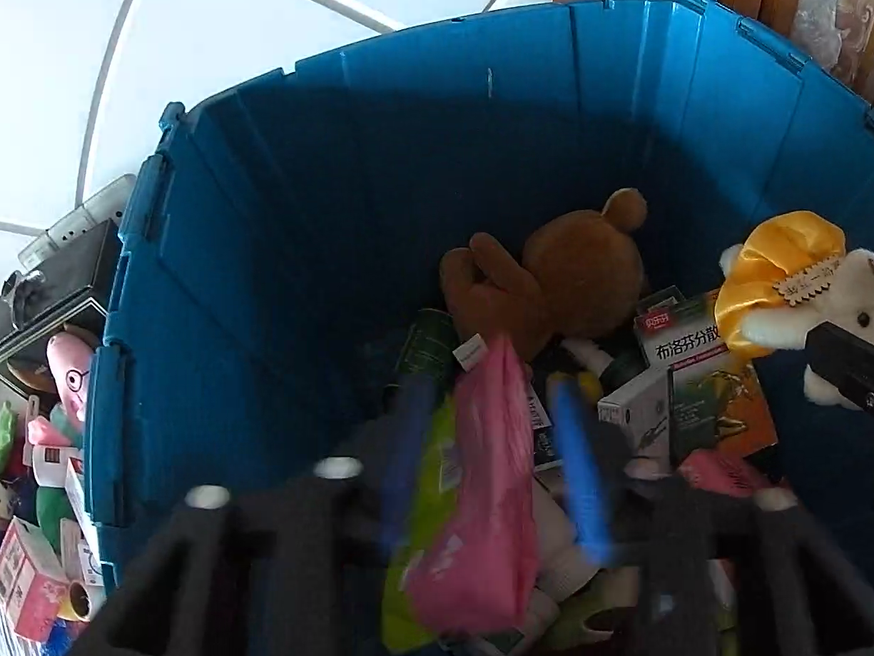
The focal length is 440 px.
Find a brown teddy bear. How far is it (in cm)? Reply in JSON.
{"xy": [578, 279], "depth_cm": 34.6}
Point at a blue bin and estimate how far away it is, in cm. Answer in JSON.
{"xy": [297, 208], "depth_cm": 29.9}
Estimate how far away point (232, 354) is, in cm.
18.3
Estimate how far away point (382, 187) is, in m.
0.315
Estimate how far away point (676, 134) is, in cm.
34.0
